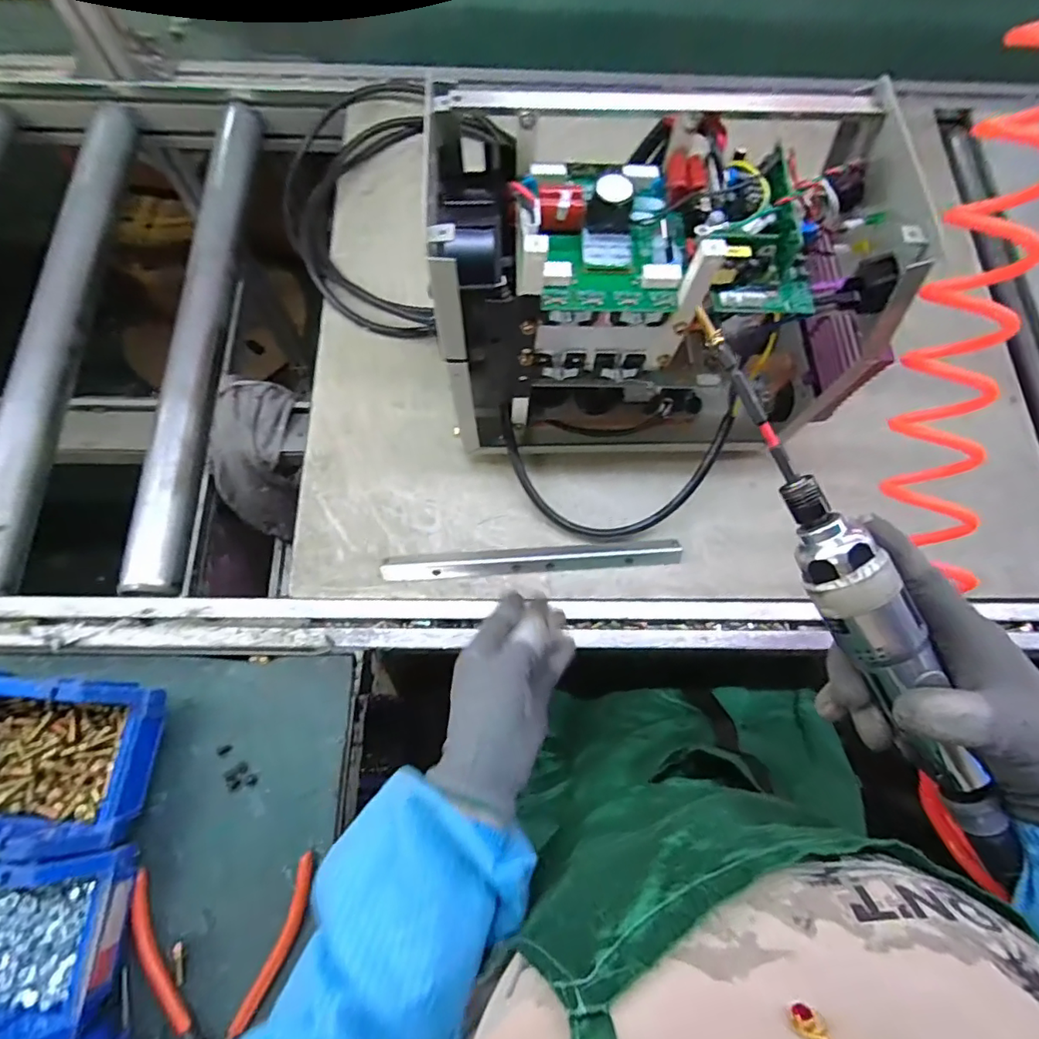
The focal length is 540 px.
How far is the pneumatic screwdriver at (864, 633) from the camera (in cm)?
27.3
